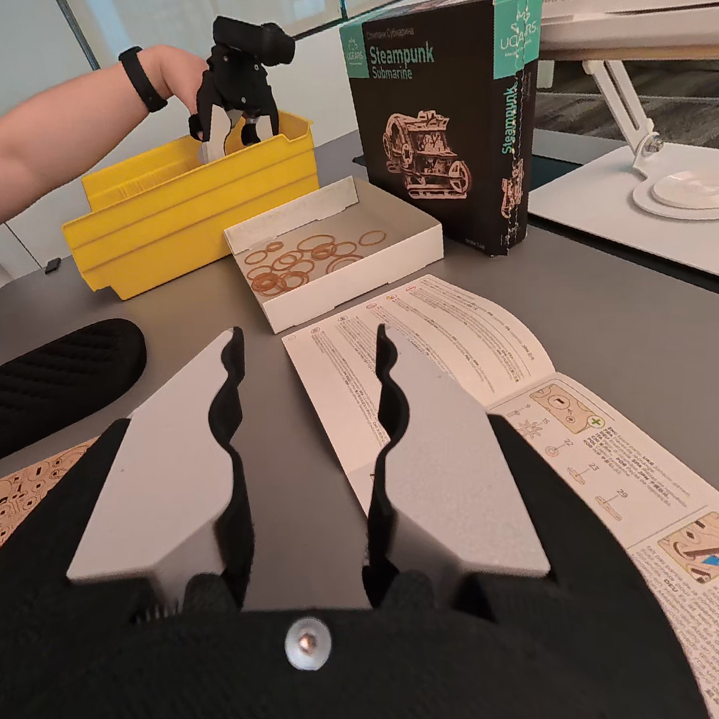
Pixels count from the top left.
**Question:** If you measured straight from the point at (230, 6) to the point at (144, 435) with a ruler, what would you get (inches)? Answer in JSON.
**Answer:** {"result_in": 123.1}

**Question:** I'd like to know the distance between the point at (54, 290) and the point at (473, 215). I need it in inches. Answer in JSON.
**Answer:** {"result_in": 21.6}

**Question:** Estimate the camera's range to the point at (230, 6). I need it in inches. Answer in JSON.
**Answer:** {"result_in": 90.9}

**Question:** Give me the depth of the point at (144, 435). I need it in inches. Answer in JSON.
**Answer:** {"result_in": 3.2}

**Question:** how far away is the point at (257, 45) from the camera in this shot
I need it in inches. Answer in JSON.
**Answer:** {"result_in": 15.8}

**Question:** The point at (24, 106) further away than the point at (473, 215)? Answer in JSON.
**Answer:** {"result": true}

**Question:** Is the camera more than 8.6 in away from the point at (54, 290)? Answer in JSON.
**Answer:** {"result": true}

**Question:** I need the actual distance from the point at (139, 225) to the point at (257, 45), not the on-screen one. I need it in inches. Answer in JSON.
**Answer:** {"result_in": 8.6}

